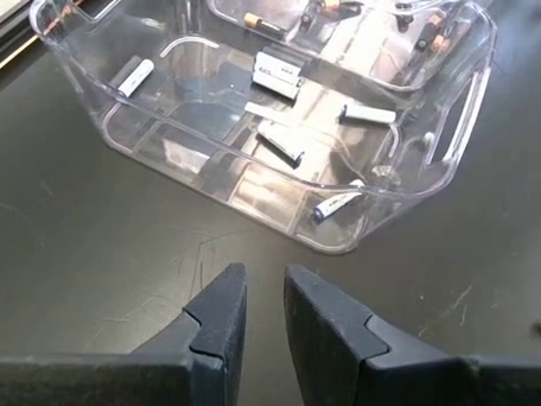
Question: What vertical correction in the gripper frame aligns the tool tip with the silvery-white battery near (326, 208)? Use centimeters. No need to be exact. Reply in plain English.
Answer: The up/down move of the end effector in its own frame that lines it up with the silvery-white battery near (326, 208) is 3 cm down.

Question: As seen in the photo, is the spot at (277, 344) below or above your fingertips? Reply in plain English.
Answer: In the photo, the spot at (277, 344) is below the fingertips.

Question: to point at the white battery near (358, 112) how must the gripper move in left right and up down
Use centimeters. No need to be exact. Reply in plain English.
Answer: To aim the arm at the white battery near (358, 112), jog it 10 cm right and 3 cm up.

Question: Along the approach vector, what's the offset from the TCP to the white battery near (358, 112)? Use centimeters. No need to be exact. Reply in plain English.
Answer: Along the gripper's pointing direction, the white battery near (358, 112) lies ahead of the fingertips by 23 cm.

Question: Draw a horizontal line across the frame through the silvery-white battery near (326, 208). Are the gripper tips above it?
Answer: No.

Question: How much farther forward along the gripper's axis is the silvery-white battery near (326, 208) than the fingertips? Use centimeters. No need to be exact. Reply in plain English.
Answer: The silvery-white battery near (326, 208) lies ahead of the gripper tips, along the gripper axis, by 17 cm.

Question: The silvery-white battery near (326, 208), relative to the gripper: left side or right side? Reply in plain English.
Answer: With the gripper as reference, the silvery-white battery near (326, 208) sits to the right.

